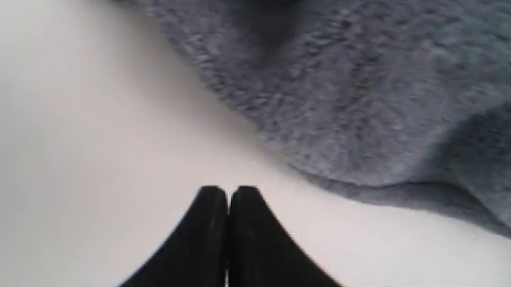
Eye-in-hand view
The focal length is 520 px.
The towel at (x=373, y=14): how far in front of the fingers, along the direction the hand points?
36 millimetres
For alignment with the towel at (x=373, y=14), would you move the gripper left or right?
right
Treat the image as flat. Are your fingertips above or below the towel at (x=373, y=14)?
below
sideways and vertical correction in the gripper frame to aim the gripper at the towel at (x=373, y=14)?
38 millimetres right, 48 millimetres up
